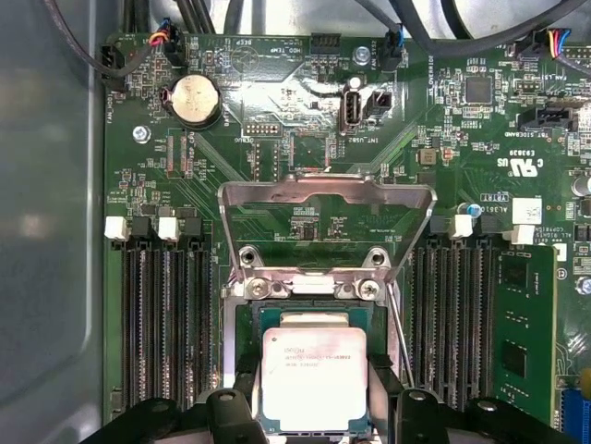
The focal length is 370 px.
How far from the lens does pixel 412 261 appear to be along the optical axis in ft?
0.522

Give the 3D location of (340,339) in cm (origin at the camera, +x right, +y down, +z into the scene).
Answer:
(1.9, 4.6, 15.1)

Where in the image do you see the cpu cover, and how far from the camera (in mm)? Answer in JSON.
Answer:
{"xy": [323, 192], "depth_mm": 155}

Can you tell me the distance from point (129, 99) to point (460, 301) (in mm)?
167

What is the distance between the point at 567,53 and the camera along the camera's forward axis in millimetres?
160

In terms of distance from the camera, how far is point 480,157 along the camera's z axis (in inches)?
6.28

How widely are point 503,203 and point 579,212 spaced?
3.4cm

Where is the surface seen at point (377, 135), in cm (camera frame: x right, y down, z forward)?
(3.6, -3.9, 15.9)

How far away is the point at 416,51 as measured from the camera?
159 mm

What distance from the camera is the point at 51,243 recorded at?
0.127 m

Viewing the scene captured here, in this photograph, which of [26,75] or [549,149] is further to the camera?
[549,149]

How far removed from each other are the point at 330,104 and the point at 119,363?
143 mm

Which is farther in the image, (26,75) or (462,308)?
(462,308)

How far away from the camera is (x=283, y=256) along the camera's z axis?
0.519 ft

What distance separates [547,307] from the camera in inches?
5.11

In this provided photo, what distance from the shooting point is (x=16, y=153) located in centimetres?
10.9

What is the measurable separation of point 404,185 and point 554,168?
0.226ft

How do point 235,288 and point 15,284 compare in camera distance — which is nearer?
point 15,284
